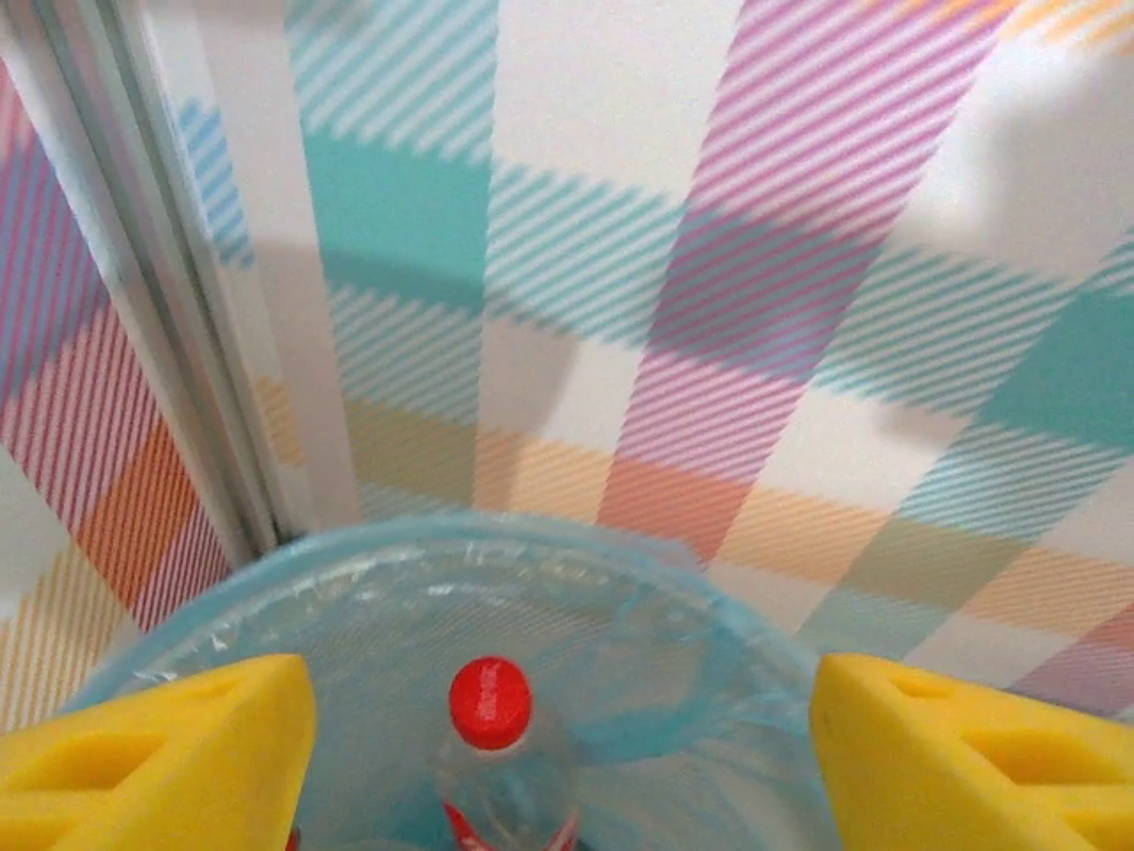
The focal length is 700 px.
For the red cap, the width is 1.1 in.
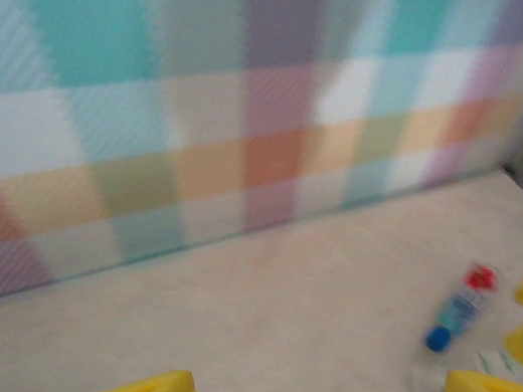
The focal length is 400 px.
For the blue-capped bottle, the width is 1.7 in.
